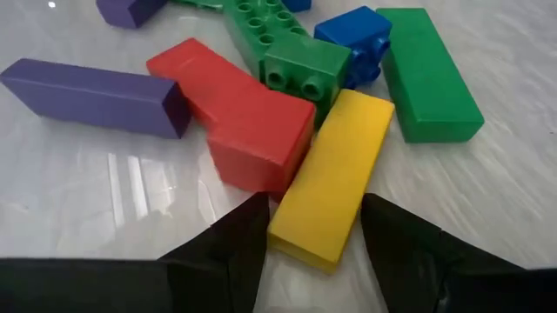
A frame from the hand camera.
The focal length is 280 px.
Q1. A horizontal scan of the image sees the plain green bar at pixel x=438, y=111 before the red block at pixel x=256, y=118. At which edge, right or left, does the scan finish?
A1. left

Q2. Which way, rightward or leftward in the camera's view, must the plain green bar at pixel x=438, y=111 be slid to knock into the long yellow block at pixel x=310, y=226?
A2. leftward

Q3. If the blue brick at pixel x=359, y=29 were exchanged with the long purple bar at pixel x=132, y=103, would the blue brick at pixel x=359, y=29 have to travel rightward in the camera's view?
A3. no

Q4. To make the blue brick at pixel x=359, y=29 bump the long purple bar at pixel x=132, y=103 by a sideways shove, should the shove go rightward or leftward, as the camera sees it?
A4. leftward

